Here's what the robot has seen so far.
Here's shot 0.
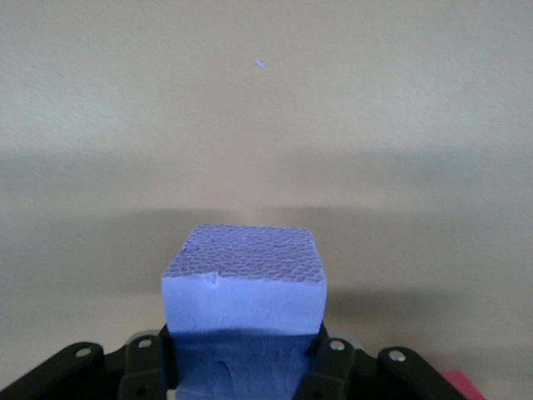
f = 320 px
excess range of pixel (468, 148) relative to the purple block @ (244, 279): 159 millimeters.
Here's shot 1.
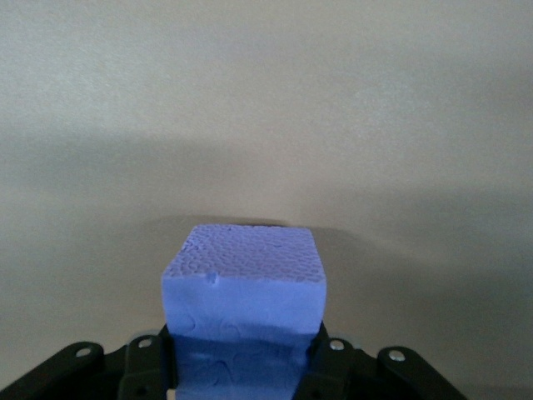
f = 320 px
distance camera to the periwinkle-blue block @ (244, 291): 113 millimeters.
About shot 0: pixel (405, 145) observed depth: 267 millimeters.
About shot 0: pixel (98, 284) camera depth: 271 millimeters.
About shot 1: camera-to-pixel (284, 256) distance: 133 millimeters.
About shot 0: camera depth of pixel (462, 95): 262 millimeters.
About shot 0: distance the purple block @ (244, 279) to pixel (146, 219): 178 millimeters.
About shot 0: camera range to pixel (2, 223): 256 millimeters.
